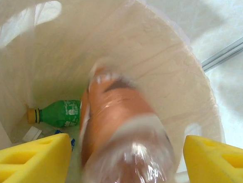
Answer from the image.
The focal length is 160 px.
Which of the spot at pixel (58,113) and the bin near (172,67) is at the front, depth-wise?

the bin near (172,67)

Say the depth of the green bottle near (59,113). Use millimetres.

around 334 mm

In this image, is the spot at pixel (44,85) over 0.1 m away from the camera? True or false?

true

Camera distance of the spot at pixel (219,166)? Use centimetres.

around 6.0 cm

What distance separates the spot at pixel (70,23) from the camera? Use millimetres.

around 221 mm

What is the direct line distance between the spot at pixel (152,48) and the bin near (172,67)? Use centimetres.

around 4.6 cm

